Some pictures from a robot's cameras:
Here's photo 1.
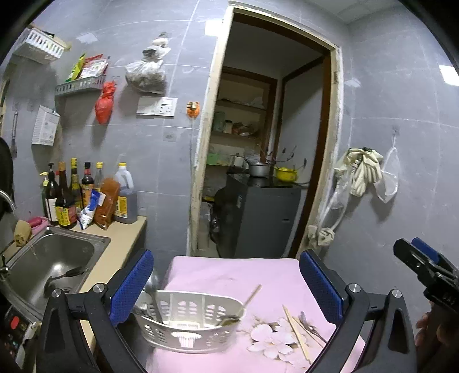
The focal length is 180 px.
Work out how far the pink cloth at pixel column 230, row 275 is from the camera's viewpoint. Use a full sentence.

The camera sees the pink cloth at pixel column 230, row 275 at a depth of 48.9 cm.

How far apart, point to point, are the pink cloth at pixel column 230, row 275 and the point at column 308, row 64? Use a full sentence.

The point at column 308, row 64 lies at a distance from the pink cloth at pixel column 230, row 275 of about 181.3 cm.

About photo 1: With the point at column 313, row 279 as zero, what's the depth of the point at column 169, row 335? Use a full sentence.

The depth gap between the point at column 313, row 279 and the farther point at column 169, row 335 is 12.5 cm.

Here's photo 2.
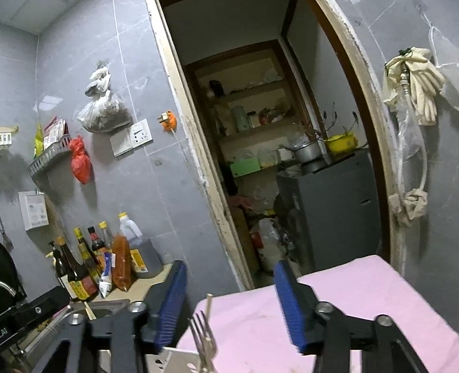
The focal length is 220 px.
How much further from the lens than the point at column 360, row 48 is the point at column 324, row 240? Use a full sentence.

Relative to the camera, the point at column 324, row 240 is deeper than the point at column 360, row 48 by 48.0 cm.

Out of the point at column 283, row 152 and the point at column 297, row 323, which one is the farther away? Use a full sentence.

Of the two, the point at column 283, row 152 and the point at column 297, row 323, the farther is the point at column 283, row 152.

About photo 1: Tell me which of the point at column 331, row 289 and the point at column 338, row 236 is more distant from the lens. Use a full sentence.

Of the point at column 331, row 289 and the point at column 338, row 236, the one with the larger depth is the point at column 338, row 236.

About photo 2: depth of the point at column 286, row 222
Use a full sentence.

From where the picture was taken, the point at column 286, row 222 is about 159.4 cm away.

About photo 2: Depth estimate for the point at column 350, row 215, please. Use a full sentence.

As far as I can tell, the point at column 350, row 215 is 108.0 cm from the camera.

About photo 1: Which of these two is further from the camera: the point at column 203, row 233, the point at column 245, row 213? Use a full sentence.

Between the point at column 203, row 233 and the point at column 245, row 213, the object deeper in the scene is the point at column 203, row 233.

